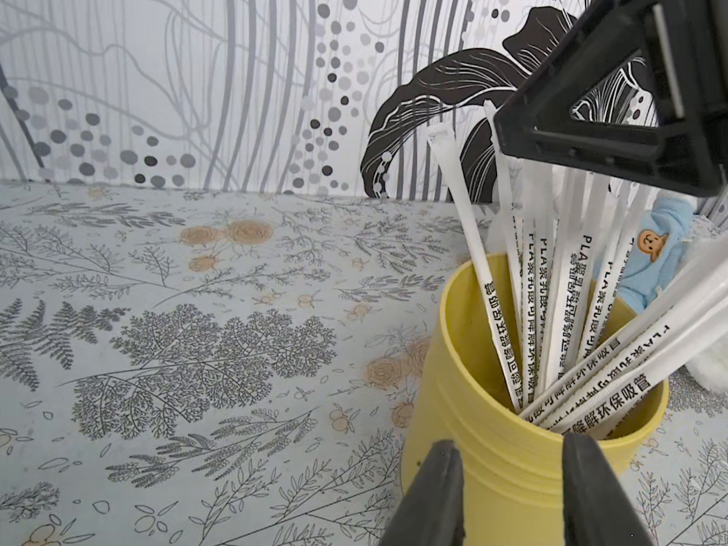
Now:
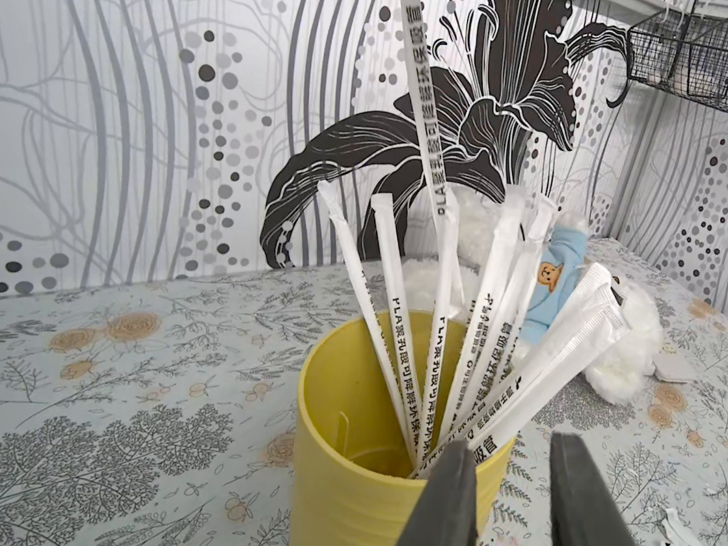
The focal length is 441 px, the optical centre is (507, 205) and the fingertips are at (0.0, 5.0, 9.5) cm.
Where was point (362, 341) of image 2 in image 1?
[473, 282]
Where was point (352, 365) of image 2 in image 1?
[467, 304]
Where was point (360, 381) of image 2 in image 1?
[473, 320]
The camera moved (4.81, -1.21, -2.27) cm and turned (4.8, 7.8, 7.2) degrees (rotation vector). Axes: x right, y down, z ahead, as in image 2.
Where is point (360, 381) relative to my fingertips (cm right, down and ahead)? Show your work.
Same point in image 1: (473, 320)
Lens distortion: small
Corrected for the turn = (473, 320) rotated by (-4.8, -7.8, -7.2) degrees = (428, 370)
Parallax in x = 428 − 360 = 68 px
Pixels from centre = 428 − 507 = -79 px
Depth = (focal length × move right − pixels from centre × move ahead) ÷ parallax = (441 × 4.81 − (-79) × (-2.27)) ÷ 68 = (2121.21 − 179.33) ÷ 68 = 1941.88 ÷ 68 = 28.6 cm
Right of the camera ≈ -9.5 cm
Down from the camera ≈ 10.6 cm
From the fingertips = (right, down, depth) − fingertips = (-9.5, 10.6, 28.6) − (0.0, 5.0, 9.5) = (-9.5, 5.6, 19.1) cm
Is that point where the fingertips would close? no
